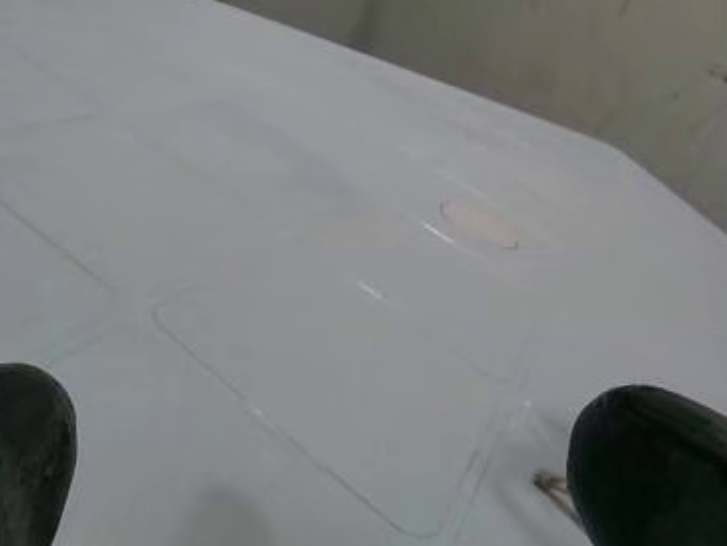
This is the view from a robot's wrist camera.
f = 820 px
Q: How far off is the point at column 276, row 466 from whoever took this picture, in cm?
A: 20.6 cm
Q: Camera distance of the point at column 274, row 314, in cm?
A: 27.7 cm
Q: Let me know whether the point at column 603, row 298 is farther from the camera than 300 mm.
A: yep
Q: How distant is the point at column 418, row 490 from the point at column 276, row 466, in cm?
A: 4.3 cm
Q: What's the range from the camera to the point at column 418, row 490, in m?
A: 0.224 m
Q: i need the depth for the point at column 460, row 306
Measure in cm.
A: 35.5 cm
